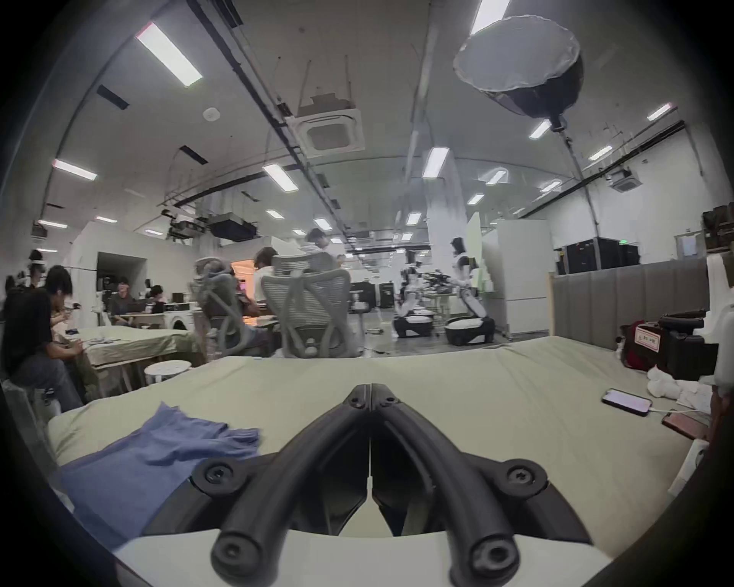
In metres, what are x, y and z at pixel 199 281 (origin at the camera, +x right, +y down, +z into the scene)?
(-1.159, -0.088, 1.208)

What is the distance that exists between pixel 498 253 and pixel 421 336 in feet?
6.091

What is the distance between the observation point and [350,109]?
219.9 cm

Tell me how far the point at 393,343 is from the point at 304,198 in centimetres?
589.2

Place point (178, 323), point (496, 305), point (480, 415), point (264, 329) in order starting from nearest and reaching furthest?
point (480, 415) < point (264, 329) < point (178, 323) < point (496, 305)

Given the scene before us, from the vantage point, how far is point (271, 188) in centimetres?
616.2

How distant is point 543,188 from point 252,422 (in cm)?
956.8

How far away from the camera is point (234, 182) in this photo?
13.060 feet

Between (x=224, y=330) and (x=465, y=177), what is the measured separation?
24.436 ft

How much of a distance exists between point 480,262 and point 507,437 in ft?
11.958

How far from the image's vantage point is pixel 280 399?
60.7 centimetres

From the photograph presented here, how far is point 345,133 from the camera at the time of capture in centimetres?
267.9

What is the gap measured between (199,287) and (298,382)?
1.111 m

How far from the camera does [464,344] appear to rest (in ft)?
8.895

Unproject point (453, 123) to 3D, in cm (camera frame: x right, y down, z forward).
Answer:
(218.6, -434.0, 411.2)

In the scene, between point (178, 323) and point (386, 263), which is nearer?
point (178, 323)

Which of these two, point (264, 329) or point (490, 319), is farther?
point (490, 319)

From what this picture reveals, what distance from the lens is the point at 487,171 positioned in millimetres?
5831

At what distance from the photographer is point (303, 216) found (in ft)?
25.070

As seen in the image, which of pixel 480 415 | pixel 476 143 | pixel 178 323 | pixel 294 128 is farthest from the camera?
pixel 476 143

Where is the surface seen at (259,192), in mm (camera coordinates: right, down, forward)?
(-3701, -3476, 6306)

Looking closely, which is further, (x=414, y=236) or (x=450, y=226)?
(x=414, y=236)

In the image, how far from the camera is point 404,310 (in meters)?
3.814
